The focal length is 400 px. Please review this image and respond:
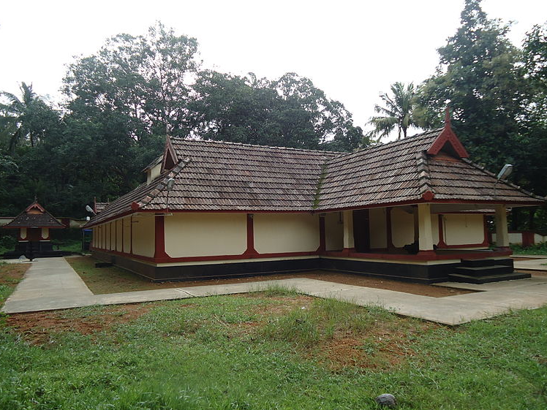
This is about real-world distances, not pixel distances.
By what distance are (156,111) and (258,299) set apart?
27.3 meters

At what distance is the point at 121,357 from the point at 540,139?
2361 centimetres

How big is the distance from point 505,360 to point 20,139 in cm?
4465

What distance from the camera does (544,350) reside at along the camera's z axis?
15.9 feet

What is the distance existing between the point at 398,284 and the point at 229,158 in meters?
7.77

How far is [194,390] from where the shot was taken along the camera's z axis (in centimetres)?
372

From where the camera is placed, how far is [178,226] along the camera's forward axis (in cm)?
1247

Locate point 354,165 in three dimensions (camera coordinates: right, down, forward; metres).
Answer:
(3.09, -1.51, 15.41)

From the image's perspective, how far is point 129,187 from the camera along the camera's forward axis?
3431cm

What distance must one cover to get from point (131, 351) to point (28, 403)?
1682mm

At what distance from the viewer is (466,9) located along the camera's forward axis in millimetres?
22418

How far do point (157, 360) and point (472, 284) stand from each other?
28.8ft

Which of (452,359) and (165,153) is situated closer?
(452,359)

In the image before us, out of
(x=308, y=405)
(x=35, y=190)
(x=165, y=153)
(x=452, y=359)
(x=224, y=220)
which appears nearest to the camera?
(x=308, y=405)

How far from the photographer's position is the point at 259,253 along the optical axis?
1380cm

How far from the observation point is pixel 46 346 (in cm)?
531

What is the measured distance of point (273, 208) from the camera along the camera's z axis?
13531 millimetres

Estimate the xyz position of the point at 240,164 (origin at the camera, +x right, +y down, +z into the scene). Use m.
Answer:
(-1.24, -1.53, 15.34)

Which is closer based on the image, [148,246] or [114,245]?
[148,246]

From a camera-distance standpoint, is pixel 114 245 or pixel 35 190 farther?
pixel 35 190

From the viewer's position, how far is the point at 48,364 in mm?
4486

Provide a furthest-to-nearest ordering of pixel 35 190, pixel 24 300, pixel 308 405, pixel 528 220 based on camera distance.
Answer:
1. pixel 35 190
2. pixel 528 220
3. pixel 24 300
4. pixel 308 405

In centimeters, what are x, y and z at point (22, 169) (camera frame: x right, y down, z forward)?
(-2186, -312, 3493)
